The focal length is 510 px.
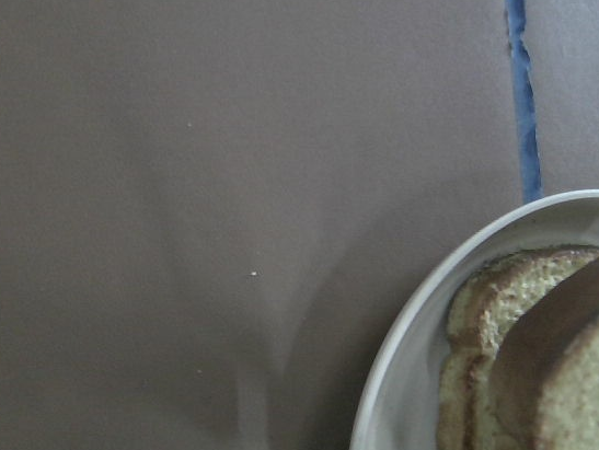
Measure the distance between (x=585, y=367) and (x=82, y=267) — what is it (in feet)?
0.479

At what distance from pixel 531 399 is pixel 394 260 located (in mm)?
68

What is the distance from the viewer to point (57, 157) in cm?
15.4

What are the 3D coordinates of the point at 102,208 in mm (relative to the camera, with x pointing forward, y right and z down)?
(158, -60, -5)

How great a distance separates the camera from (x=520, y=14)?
7.95 inches

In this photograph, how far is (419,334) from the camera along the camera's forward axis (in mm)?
176

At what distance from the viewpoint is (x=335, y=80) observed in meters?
0.179

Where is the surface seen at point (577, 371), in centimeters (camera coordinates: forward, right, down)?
(13.3, 7.4, 3.9)

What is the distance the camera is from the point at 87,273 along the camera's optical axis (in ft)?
0.517

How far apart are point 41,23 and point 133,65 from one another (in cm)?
2.7

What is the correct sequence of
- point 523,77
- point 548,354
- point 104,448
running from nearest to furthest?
point 548,354
point 104,448
point 523,77

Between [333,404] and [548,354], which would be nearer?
[548,354]

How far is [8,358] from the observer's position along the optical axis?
15.2cm

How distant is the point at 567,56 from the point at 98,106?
0.610 feet

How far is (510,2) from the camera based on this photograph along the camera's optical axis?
200mm

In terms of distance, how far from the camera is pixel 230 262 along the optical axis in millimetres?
170

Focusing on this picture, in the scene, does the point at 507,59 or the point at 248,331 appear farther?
the point at 507,59

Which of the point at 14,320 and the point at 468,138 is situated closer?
the point at 14,320

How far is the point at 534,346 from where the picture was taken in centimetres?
14.4

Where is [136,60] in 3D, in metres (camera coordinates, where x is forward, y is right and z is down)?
(0.159, -0.051, -0.051)

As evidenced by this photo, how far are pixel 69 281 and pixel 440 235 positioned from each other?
130 millimetres

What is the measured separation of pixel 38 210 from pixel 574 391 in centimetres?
15.9

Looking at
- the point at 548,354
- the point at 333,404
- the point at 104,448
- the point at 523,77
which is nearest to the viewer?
the point at 548,354
